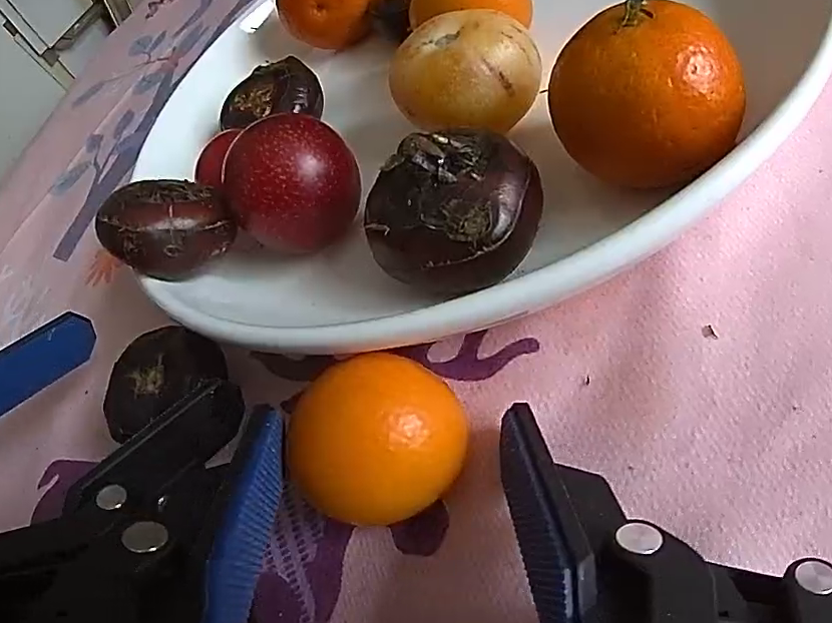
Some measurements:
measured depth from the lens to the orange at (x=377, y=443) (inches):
4.4
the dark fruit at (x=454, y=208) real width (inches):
1.5
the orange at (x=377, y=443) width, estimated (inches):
1.4
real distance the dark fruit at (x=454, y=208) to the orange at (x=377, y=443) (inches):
2.0
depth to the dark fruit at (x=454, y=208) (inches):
5.2
